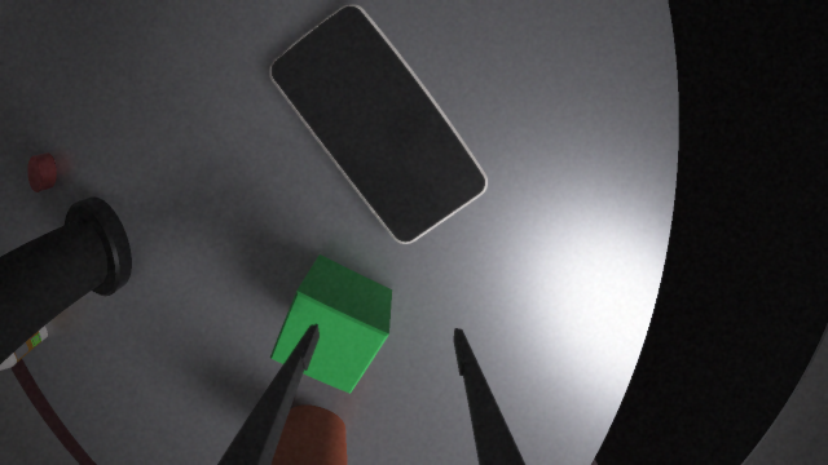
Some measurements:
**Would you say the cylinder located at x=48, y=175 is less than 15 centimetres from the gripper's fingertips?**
no

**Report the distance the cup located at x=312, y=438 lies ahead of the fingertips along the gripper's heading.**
Approx. 2.4 centimetres.

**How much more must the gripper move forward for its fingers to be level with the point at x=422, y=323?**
Approx. 6.8 centimetres.

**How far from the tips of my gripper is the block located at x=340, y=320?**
That's about 2.9 centimetres.

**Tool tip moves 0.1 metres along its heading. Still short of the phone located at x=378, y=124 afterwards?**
no

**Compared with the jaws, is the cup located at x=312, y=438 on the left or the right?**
Looks like left.

